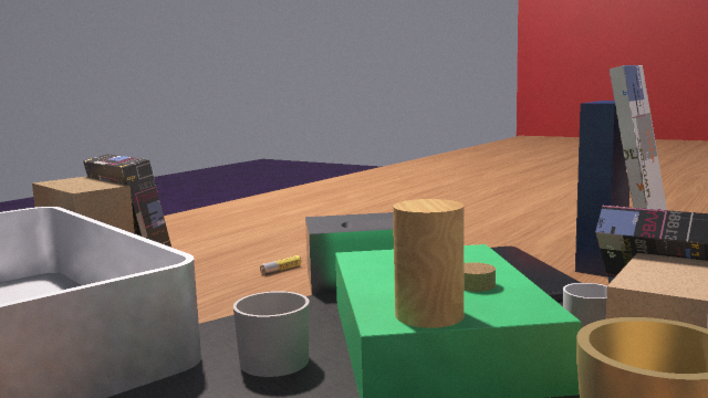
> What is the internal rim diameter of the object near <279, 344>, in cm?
5
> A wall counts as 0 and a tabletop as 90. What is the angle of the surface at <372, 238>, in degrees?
0
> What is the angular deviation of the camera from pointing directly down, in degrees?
80
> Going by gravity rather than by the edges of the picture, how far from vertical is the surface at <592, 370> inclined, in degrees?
3
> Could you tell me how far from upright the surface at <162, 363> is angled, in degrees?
0
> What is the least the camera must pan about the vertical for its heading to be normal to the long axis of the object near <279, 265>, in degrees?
43
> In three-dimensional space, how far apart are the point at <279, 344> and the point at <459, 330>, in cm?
12
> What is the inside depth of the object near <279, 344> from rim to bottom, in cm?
3
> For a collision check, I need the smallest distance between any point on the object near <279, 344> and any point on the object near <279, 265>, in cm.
18
